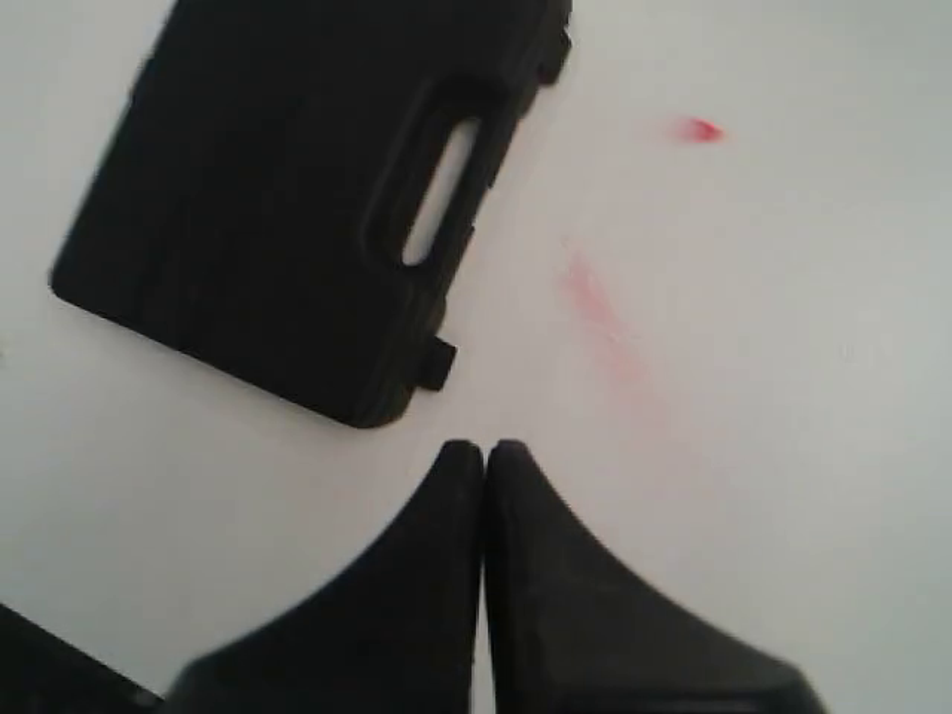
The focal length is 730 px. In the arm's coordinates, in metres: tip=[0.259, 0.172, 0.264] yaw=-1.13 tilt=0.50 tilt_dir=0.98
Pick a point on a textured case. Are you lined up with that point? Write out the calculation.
Textured case: pixel (243, 226)
Spot straight below the gripper: (606, 427)
Error right in the image: about -0.192 m
Error up in the image: about 0.104 m
Image right, in the arm's axes = (cos(yaw), sin(yaw)) = (cos(-1.13), sin(-1.13)) = (0.427, -0.904)
Image up, in the arm's axes = (-sin(yaw), cos(yaw)) = (0.904, 0.427)
Move = error right * image right + error up * image up = -0.192 * (0.427, -0.904) + 0.104 * (0.904, 0.427) = (0.012, 0.218) m
Target = tip + move = (0.259, 0.172) + (0.012, 0.218) = (0.271, 0.390) m
Distance to move = sqrt(0.012^2 + 0.218^2) = 0.218 m
Lined up (within 0.02 m)? 0.218 >= 0.02, so no
